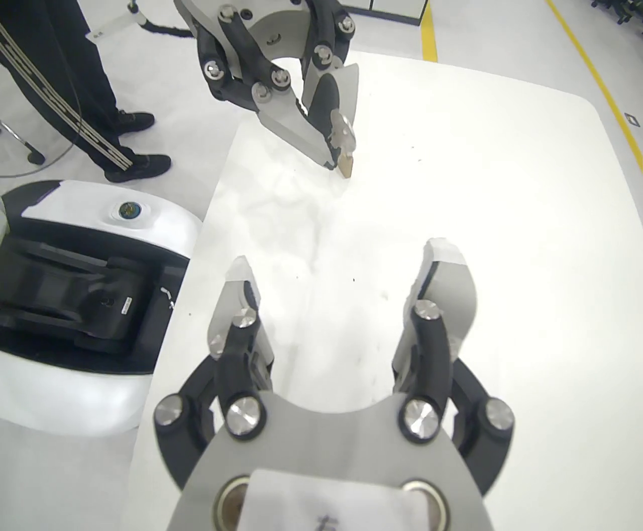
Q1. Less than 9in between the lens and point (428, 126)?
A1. no

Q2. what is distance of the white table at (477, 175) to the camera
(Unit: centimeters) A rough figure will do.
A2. approximately 31cm

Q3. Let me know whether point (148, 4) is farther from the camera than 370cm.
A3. no

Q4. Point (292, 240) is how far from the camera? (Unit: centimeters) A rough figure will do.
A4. approximately 27cm

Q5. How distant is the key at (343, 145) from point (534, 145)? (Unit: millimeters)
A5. approximately 376mm

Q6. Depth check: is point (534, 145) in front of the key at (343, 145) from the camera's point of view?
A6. no

